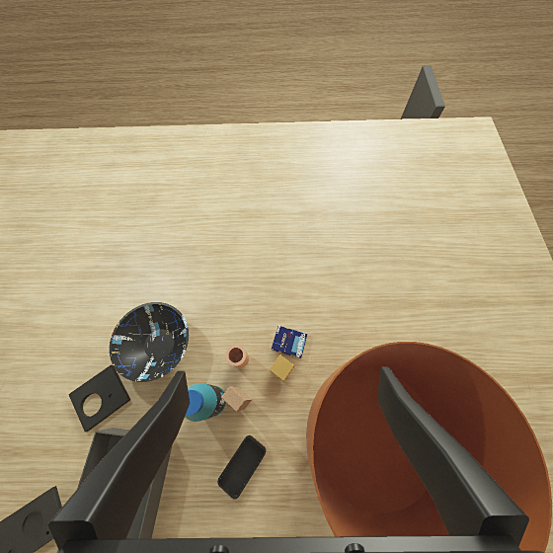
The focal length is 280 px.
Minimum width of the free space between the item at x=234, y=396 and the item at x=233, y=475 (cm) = 4
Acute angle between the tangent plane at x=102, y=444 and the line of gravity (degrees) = 0
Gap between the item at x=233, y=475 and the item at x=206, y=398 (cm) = 6
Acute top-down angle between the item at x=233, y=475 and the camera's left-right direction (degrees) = 55
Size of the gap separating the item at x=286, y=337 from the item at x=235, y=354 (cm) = 4
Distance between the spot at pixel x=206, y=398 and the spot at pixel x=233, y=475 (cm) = 15
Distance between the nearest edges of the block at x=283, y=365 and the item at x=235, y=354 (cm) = 4
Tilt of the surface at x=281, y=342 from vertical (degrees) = 90
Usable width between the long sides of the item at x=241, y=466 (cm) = 3
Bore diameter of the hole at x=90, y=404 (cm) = 4
